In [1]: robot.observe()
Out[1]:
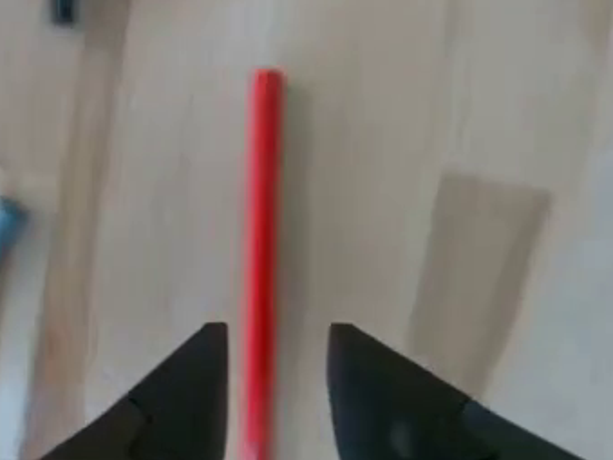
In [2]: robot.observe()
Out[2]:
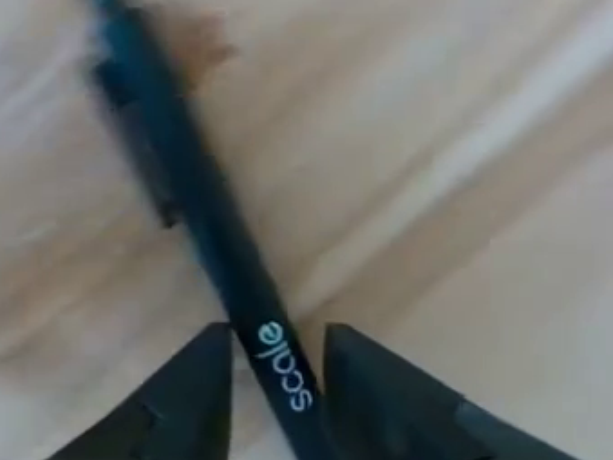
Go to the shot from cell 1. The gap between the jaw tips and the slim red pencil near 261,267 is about 1.6 in.
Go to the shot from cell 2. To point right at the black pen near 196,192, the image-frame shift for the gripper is up.
